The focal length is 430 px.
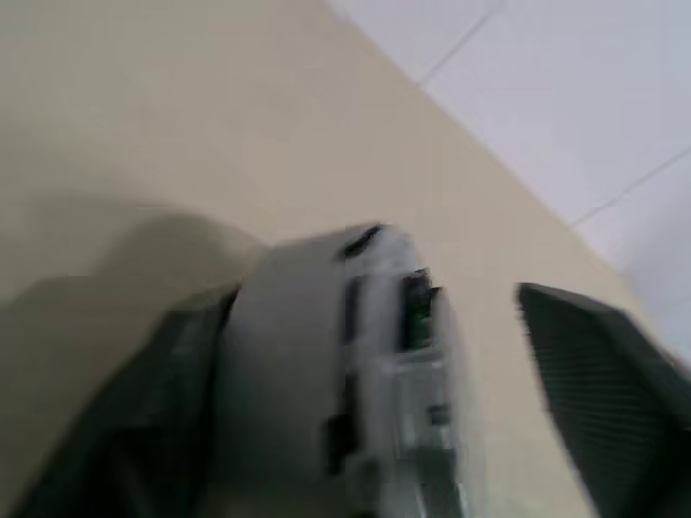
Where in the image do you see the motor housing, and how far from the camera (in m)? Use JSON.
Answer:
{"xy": [373, 334], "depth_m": 0.073}

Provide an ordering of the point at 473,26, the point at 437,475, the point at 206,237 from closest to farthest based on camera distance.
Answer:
the point at 437,475 < the point at 206,237 < the point at 473,26

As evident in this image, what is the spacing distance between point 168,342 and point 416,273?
5.3cm

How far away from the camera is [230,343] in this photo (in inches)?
3.15

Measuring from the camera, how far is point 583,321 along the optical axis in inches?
2.99

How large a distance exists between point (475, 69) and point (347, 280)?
1.675ft

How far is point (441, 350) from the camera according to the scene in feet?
0.26

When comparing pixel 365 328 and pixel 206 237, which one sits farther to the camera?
pixel 206 237

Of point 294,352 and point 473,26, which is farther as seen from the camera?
point 473,26

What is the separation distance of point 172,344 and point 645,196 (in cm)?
78.1

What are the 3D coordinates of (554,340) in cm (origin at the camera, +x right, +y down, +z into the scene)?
(4.2, 1.6, 8.7)

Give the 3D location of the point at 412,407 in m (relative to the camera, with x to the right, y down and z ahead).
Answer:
(0.011, 0.024, 0.070)

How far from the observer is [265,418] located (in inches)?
2.79

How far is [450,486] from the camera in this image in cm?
6.9

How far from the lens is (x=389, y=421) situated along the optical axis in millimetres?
66

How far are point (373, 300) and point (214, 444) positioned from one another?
0.122 feet

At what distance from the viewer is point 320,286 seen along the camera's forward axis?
80 millimetres

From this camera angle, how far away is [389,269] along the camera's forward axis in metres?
0.09
